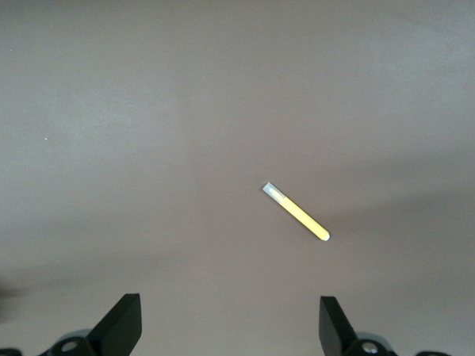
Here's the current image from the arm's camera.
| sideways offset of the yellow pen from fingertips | right 111 mm |
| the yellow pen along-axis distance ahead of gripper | 326 mm |
